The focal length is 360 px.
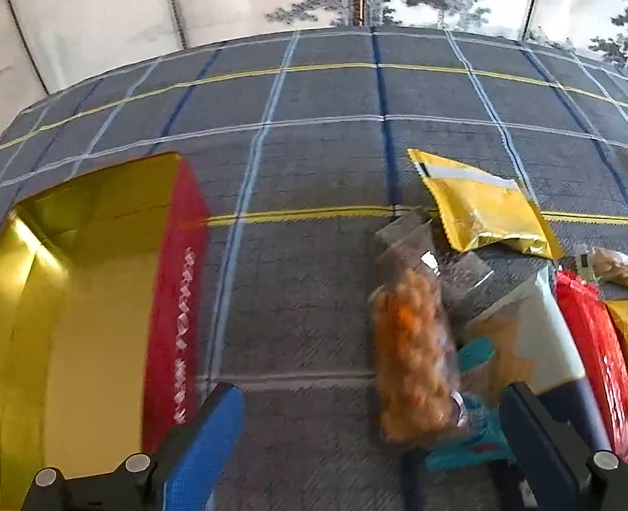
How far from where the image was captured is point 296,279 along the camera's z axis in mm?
209

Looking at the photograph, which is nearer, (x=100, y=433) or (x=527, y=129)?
(x=100, y=433)

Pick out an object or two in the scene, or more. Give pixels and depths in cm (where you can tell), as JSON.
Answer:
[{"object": "gold-lined tin", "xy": [51, 335]}, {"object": "orange puff bag", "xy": [411, 353], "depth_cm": 13.6}, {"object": "blue-and-white box", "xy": [546, 353], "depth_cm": 12.4}]

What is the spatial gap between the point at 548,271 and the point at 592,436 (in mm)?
77

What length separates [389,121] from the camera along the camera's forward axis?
0.951 feet

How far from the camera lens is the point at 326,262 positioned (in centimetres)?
21.3

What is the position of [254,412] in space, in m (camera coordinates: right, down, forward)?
(-0.032, 0.076, 0.167)

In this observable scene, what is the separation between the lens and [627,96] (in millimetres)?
334

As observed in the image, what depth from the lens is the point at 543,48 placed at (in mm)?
405

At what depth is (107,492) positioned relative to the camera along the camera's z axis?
59 mm

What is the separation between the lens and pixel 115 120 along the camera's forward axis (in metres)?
0.36

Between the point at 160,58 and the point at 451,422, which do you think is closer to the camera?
the point at 451,422

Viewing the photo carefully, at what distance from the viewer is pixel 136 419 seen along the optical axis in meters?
0.17

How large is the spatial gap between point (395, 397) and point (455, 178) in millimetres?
132

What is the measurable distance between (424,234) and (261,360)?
0.11m

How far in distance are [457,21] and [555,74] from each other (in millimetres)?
602

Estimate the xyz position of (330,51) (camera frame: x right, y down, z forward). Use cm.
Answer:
(1.0, -24.5, 38.9)

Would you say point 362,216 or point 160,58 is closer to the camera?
point 362,216
